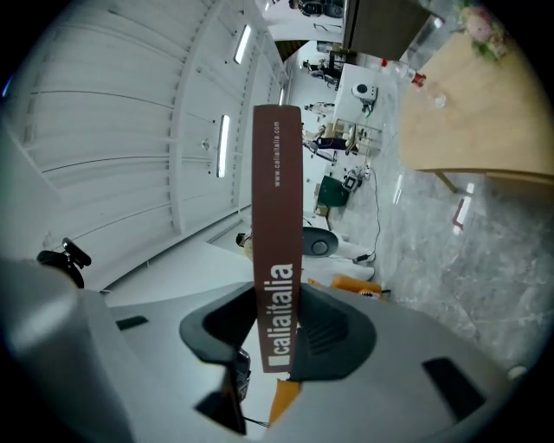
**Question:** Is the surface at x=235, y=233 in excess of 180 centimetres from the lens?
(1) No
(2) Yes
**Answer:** 2

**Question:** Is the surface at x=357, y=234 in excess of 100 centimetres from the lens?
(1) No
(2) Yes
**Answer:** 2

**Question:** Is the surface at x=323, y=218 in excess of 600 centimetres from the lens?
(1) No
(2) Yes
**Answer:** 1

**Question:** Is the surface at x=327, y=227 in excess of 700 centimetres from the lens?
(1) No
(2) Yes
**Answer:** 1

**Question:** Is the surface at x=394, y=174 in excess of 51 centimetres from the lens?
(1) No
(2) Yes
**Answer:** 2

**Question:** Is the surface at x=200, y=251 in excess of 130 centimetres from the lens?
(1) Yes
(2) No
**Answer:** 1

